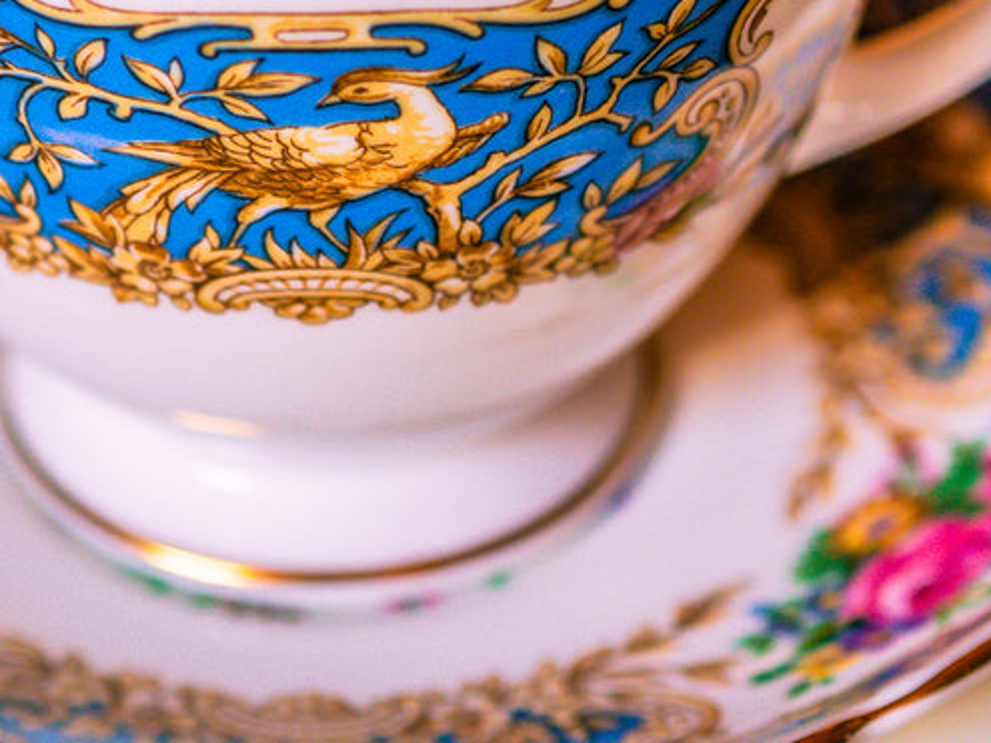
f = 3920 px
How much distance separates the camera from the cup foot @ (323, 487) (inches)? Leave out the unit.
11.8
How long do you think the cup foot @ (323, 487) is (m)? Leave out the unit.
0.046
